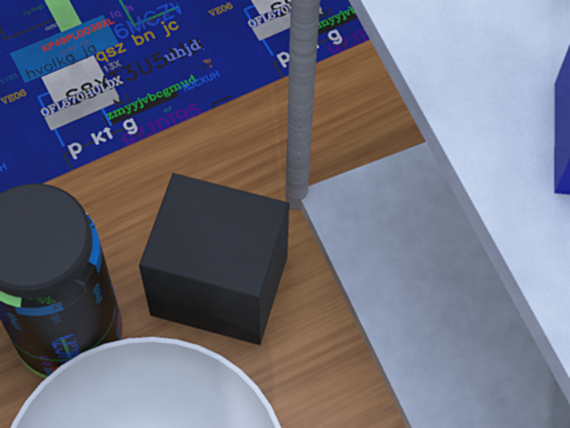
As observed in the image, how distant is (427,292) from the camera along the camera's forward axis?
2.675 ft

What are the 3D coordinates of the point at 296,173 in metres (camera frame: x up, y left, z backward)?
(0.026, -0.007, -0.808)

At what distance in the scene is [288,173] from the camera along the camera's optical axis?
815 millimetres

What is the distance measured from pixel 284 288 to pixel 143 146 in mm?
145

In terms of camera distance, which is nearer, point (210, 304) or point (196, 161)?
point (210, 304)

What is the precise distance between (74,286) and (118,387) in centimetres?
11.5

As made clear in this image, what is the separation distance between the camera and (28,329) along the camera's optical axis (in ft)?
2.34

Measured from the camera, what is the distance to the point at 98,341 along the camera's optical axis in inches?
29.98

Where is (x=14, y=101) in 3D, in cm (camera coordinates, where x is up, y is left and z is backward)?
(14.4, 34.5, -160.3)

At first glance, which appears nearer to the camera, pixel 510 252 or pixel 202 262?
pixel 510 252

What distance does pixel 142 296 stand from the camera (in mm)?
827

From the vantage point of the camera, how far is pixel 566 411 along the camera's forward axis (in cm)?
78.1

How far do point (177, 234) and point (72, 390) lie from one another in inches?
4.56

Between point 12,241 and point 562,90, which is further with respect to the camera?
point 12,241

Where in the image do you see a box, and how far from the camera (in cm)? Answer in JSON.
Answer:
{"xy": [215, 258], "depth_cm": 74.9}

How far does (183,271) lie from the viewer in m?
0.74

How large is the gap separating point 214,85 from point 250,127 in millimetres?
743

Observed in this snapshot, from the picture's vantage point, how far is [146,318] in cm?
82.0
